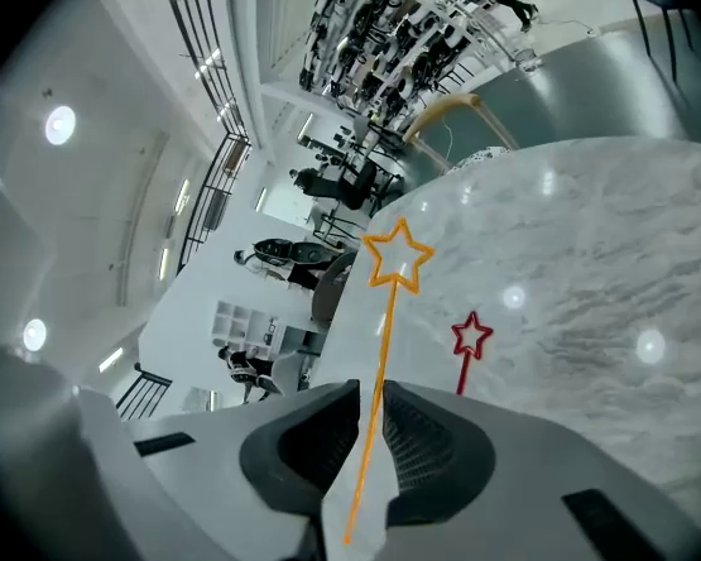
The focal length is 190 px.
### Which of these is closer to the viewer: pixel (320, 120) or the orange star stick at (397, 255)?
orange star stick at (397, 255)

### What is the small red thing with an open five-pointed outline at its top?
It is a red star-shaped stick, like a toy wand.

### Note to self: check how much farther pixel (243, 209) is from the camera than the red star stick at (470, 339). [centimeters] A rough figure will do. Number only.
304

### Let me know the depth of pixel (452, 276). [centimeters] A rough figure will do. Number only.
21

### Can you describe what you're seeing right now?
My gripper is over a marble-patterned table with two star-topped sticks, one orange and one red, in a large bright room where people are sitting in the background.

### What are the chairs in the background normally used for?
Sitting on.

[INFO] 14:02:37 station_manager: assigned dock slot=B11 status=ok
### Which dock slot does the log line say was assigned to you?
Slot B11.

